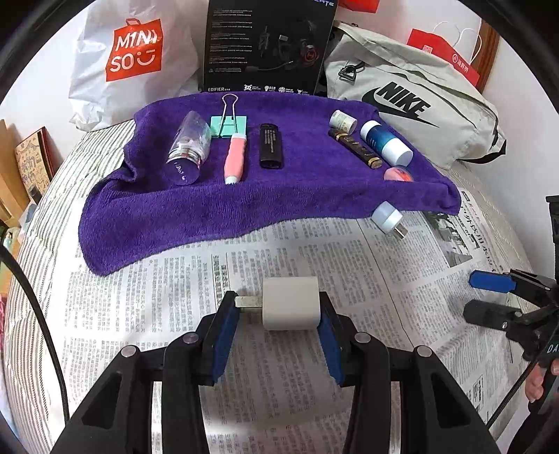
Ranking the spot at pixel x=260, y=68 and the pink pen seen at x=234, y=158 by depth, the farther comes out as the spot at pixel x=260, y=68.
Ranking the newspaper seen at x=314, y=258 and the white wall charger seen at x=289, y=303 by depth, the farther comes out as the newspaper.
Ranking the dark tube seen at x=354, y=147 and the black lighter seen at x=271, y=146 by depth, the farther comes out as the dark tube.
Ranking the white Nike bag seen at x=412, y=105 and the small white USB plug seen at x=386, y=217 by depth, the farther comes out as the white Nike bag.
